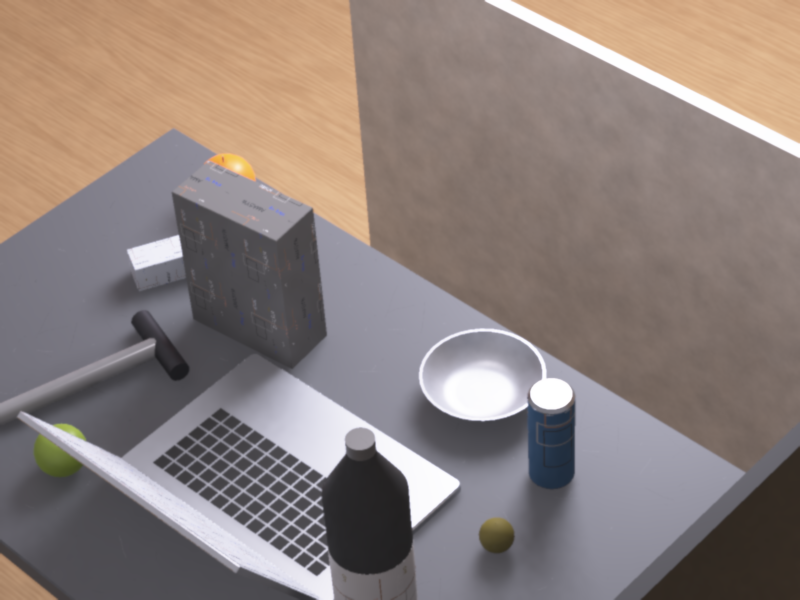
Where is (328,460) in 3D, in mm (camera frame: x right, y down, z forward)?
(-83, 185, 2426)

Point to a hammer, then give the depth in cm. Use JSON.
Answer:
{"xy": [104, 369], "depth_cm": 253.8}

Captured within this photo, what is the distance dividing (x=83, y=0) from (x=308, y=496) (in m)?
2.233

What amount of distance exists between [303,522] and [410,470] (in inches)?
5.54

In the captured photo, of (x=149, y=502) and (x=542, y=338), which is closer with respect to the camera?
(x=149, y=502)

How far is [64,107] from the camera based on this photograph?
4.122 m

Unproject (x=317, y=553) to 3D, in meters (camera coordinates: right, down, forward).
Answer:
(-0.091, 0.281, 2.327)

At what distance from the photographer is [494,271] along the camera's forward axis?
10.510ft

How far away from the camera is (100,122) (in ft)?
13.394

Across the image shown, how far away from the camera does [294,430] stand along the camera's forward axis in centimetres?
246.3

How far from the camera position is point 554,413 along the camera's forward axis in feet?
7.544

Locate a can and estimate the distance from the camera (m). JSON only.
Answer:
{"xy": [551, 433], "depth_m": 2.321}

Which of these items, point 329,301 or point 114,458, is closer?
point 114,458

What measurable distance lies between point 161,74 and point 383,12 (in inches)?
48.50

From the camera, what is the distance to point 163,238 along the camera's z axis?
107.67 inches

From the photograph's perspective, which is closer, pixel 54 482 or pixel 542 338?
pixel 54 482

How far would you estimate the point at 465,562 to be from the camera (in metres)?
2.323

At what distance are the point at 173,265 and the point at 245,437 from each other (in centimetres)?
30.3

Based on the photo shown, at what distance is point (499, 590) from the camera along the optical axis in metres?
2.292
